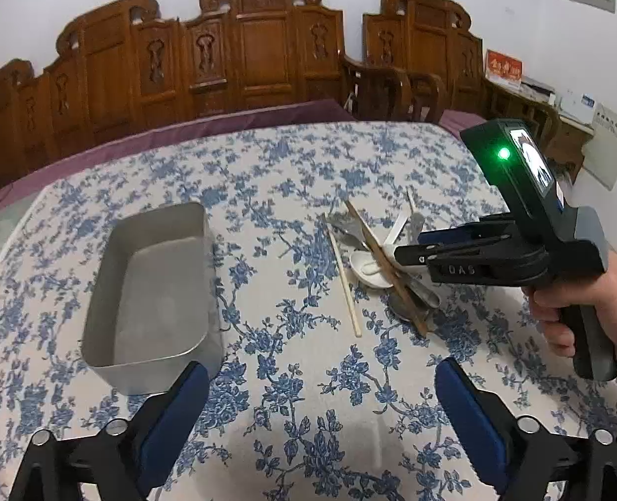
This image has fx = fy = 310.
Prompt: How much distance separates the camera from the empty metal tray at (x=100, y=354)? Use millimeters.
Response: The depth is 222 mm.

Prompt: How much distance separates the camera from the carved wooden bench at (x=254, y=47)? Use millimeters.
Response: The depth is 1084 mm.

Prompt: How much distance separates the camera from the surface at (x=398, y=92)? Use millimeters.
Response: The depth is 776 mm.

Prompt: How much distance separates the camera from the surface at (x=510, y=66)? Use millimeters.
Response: The depth is 1252 mm.

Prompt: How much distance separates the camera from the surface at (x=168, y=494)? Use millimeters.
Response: The depth is 158 mm.

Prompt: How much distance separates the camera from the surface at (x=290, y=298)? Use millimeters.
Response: The depth is 307 mm.

